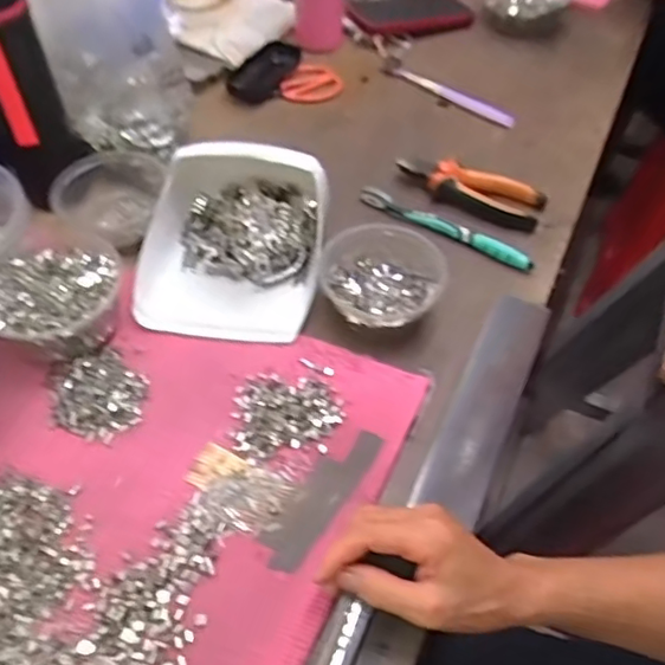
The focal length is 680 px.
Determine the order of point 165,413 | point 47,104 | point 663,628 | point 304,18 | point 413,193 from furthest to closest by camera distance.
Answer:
point 304,18
point 413,193
point 47,104
point 165,413
point 663,628

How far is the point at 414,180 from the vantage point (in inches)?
27.66

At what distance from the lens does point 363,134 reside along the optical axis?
0.799m

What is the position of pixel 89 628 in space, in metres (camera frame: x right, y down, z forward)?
(-0.153, 0.186, 0.428)

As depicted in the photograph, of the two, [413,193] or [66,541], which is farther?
[413,193]

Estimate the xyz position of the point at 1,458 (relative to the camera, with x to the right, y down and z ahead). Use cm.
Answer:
(-24.2, 9.2, 50.0)

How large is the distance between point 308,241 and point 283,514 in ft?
0.854

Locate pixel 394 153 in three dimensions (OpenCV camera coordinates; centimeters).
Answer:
(7.1, -20.5, 78.2)

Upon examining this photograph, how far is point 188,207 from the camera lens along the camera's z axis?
2.179ft

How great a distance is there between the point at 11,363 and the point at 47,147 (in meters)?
0.221

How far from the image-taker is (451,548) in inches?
15.95

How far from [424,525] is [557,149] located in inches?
21.06

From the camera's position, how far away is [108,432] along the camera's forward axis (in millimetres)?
515

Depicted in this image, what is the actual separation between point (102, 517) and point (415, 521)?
22.0 centimetres

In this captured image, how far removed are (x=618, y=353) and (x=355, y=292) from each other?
0.584 metres

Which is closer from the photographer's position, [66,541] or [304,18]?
[66,541]

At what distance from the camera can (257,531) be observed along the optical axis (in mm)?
471

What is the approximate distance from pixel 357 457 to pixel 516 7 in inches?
26.67

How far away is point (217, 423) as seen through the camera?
1.719 feet

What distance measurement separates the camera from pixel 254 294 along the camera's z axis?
23.88 inches

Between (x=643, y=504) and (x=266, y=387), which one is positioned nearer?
(x=266, y=387)

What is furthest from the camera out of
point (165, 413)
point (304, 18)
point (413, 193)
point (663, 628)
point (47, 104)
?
point (304, 18)

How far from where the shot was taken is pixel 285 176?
63.7 cm
